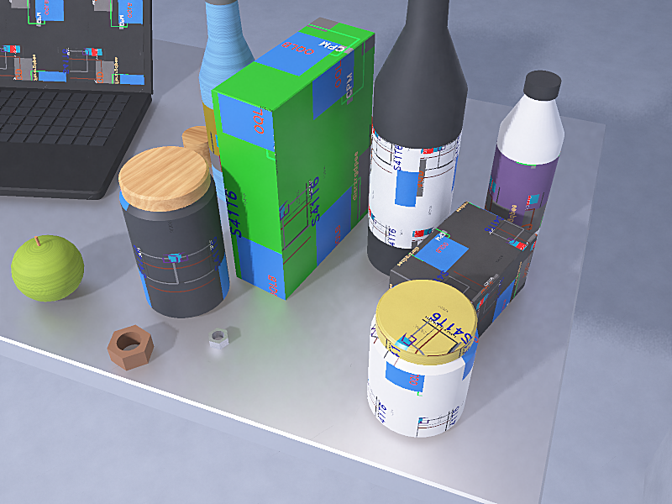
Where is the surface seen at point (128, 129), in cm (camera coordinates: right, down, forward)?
(-24.8, -14.6, 83.6)

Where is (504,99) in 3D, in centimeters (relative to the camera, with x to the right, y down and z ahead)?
(53.5, -48.4, 222.8)

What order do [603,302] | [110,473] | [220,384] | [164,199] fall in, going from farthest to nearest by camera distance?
[603,302], [110,473], [220,384], [164,199]

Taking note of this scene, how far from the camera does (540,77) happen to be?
1.991 feet

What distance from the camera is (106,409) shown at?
138.2 centimetres

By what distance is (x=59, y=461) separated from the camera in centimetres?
129.9

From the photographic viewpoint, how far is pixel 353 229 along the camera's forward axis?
0.723 m

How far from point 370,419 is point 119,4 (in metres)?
0.622

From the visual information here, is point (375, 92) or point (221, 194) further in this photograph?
point (221, 194)

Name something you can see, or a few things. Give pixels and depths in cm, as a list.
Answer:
- bottle (527,154): 62.6 cm

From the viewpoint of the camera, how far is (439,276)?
57.9cm

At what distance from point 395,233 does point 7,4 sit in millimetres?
607

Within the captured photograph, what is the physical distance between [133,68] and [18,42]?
15.0cm

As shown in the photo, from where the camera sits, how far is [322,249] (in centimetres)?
67.7

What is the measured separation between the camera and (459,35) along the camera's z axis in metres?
2.549

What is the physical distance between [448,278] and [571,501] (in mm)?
850

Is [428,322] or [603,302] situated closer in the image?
[428,322]

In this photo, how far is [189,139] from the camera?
30.75 inches
